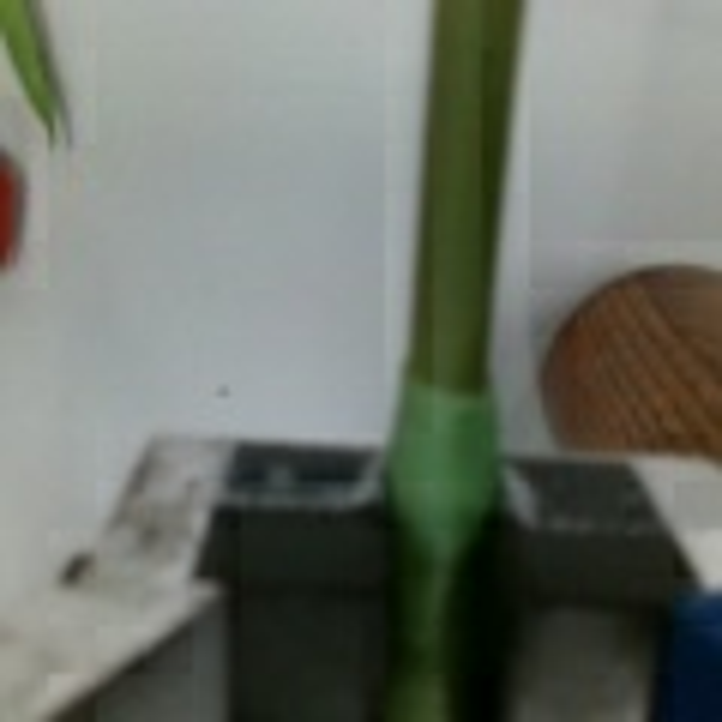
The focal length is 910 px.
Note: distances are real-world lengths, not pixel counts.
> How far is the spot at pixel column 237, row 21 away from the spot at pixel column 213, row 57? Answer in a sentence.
In the real scene, the spot at pixel column 237, row 21 and the spot at pixel column 213, row 57 are separated by 1.4 cm, point to point.
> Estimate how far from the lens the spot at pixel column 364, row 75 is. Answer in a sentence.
In this image, the depth of the spot at pixel column 364, row 75 is roughly 30.0 cm.
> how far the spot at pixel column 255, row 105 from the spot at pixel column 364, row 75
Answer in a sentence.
The spot at pixel column 364, row 75 lies at a distance from the spot at pixel column 255, row 105 of about 3.7 cm.
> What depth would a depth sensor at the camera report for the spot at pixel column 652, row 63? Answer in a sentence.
From the lens, the spot at pixel column 652, row 63 is about 29.9 cm away.
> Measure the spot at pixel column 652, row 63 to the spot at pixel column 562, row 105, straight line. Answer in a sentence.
Between the spot at pixel column 652, row 63 and the spot at pixel column 562, row 105, the distance is 3.1 cm.
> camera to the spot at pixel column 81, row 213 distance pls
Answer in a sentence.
The distance between the lens and the spot at pixel column 81, row 213 is 31.8 cm.
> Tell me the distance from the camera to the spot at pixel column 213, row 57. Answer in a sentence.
From the lens, the spot at pixel column 213, row 57 is about 29.8 cm away.
